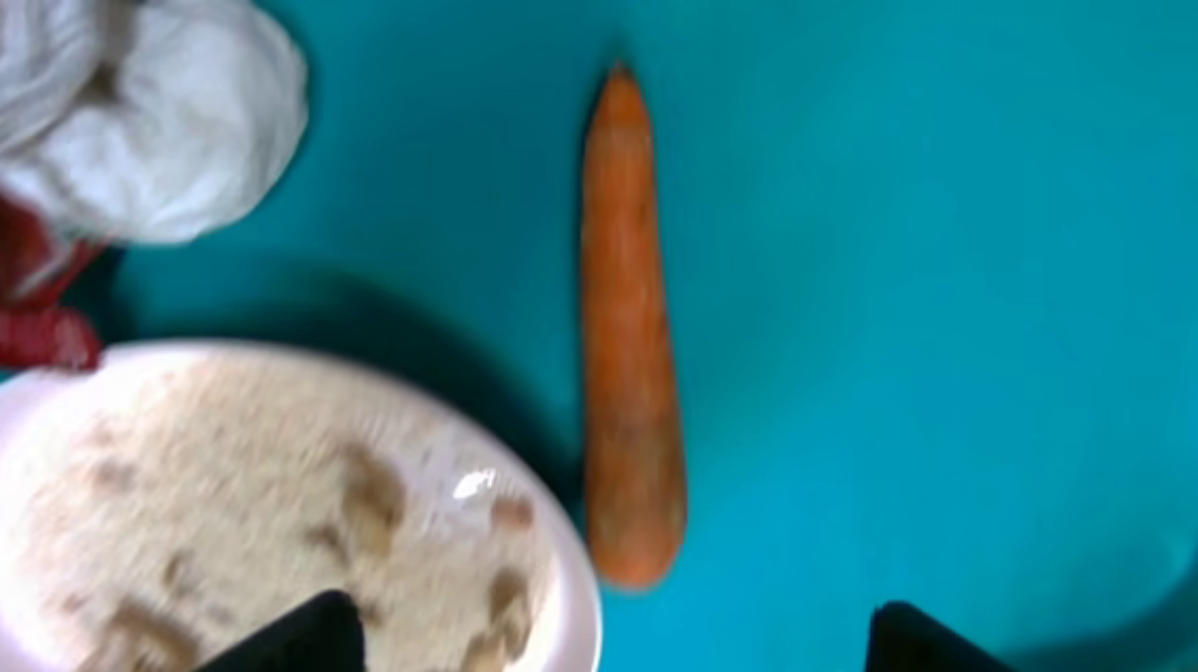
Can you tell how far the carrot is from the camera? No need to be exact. Approximately 172 mm.
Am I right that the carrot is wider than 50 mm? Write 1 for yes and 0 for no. 0
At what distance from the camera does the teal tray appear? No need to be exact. Approximately 174 mm.
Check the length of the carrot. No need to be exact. Approximately 128 mm.
